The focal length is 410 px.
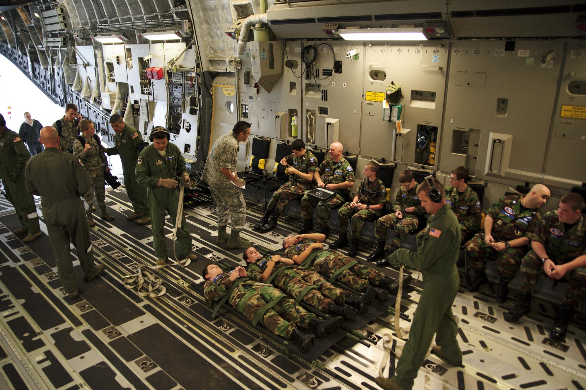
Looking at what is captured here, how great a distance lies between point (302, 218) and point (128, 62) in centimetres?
696

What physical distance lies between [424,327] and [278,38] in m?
5.66

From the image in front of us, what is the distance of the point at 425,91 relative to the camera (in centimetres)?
582

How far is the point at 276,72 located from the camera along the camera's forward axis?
7.39m

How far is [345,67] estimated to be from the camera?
21.6ft

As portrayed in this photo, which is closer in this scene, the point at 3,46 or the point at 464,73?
the point at 464,73

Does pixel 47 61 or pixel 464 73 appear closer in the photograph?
pixel 464 73

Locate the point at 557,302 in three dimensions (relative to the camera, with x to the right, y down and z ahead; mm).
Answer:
(2938, 1190, 4574)

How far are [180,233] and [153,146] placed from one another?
1.23 metres

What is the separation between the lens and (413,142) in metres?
6.03

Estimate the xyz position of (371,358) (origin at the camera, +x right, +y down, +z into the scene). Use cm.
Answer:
(73, 153, 384)

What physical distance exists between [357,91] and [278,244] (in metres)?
2.70

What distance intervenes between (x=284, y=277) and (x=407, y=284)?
1.38 m

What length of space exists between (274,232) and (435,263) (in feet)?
12.2

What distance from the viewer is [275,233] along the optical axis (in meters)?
6.67

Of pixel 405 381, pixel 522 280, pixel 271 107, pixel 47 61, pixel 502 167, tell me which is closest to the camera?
pixel 405 381

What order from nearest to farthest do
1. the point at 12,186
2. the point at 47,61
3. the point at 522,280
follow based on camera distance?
the point at 522,280 → the point at 12,186 → the point at 47,61

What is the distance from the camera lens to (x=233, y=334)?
4.21 metres

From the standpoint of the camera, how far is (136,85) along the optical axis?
34.5ft

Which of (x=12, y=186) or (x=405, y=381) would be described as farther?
(x=12, y=186)

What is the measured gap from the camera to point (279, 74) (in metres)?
7.48

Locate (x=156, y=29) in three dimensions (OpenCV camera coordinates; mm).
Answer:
(-3036, -3671, 9156)

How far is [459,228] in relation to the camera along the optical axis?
326 centimetres
